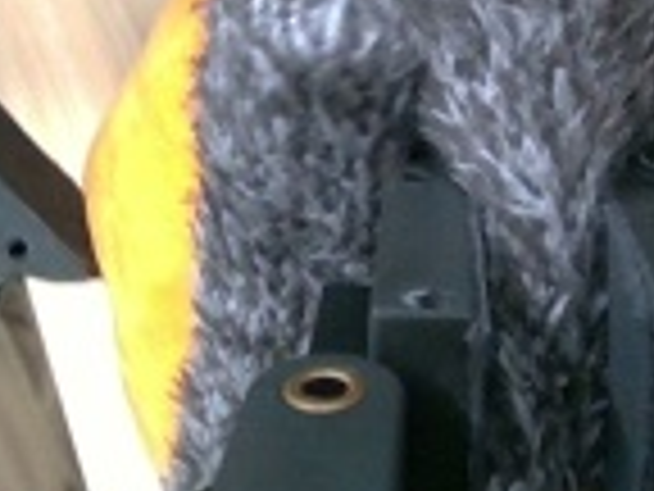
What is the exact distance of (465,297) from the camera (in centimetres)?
7.3

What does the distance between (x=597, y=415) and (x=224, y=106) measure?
4.3 centimetres

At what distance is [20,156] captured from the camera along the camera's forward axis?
0.17 m

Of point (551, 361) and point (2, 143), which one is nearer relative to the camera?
point (551, 361)

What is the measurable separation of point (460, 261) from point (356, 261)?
0.051 ft

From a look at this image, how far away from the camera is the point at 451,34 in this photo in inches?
3.28

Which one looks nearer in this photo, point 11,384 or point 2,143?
point 2,143

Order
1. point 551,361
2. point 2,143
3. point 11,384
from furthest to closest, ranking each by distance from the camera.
1. point 11,384
2. point 2,143
3. point 551,361

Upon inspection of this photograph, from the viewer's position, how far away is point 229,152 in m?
0.09

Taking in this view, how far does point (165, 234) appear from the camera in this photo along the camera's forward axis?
5.90 inches

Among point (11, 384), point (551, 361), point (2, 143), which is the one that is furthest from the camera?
point (11, 384)

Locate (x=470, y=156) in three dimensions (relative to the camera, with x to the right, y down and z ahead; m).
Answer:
(0.013, -0.008, 0.085)

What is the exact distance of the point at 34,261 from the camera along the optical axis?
0.16m

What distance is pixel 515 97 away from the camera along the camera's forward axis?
8.2 centimetres

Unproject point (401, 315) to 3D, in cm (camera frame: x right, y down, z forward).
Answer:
(0.6, 0.5, 7.2)

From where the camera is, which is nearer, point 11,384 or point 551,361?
point 551,361

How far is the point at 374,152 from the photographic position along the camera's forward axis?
0.09 metres

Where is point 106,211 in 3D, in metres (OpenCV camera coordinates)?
(-0.034, -0.006, 0.158)

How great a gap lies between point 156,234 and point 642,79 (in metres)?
0.09

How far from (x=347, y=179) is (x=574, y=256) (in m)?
0.02

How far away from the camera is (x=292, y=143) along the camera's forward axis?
8.7 cm

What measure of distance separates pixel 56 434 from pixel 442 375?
307 millimetres

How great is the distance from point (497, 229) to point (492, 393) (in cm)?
1.4
